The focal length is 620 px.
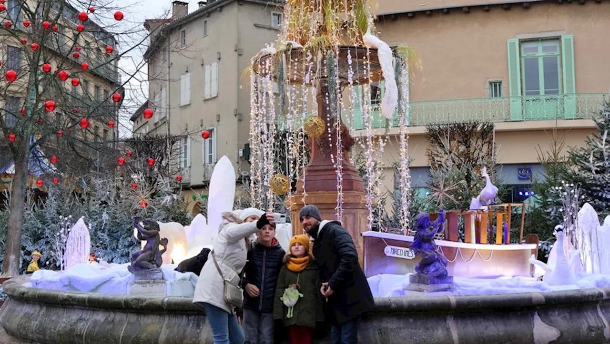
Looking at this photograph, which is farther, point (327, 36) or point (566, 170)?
point (566, 170)

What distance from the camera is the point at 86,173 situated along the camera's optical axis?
16.2 meters

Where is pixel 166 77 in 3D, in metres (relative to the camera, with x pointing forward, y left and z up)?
(32.97, 7.38, 5.01)

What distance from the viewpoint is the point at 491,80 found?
848 inches

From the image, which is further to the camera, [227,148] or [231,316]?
[227,148]

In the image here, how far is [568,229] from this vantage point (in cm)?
1072

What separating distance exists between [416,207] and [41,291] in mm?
12250

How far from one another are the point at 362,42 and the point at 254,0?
2134 centimetres

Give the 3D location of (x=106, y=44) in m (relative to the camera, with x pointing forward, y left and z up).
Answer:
(16.30, 5.23, 3.37)

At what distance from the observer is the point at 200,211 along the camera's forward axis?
78.4ft

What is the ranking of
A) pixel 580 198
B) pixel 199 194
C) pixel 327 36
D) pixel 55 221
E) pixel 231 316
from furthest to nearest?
pixel 199 194 → pixel 55 221 → pixel 580 198 → pixel 327 36 → pixel 231 316

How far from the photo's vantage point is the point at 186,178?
31.3 meters

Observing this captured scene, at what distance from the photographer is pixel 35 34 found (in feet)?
42.4

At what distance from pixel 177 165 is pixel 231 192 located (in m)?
19.7

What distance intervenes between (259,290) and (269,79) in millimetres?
4233

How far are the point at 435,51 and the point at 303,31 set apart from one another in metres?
14.4

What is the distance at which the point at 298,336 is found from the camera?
5098 mm

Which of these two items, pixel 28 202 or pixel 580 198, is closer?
pixel 580 198

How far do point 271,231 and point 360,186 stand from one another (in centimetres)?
342

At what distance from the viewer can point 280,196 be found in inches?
794

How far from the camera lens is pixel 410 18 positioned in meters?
22.2

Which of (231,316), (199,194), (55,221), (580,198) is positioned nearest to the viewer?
(231,316)

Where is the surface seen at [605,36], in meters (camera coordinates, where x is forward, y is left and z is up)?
(20.81, -10.08, 4.54)
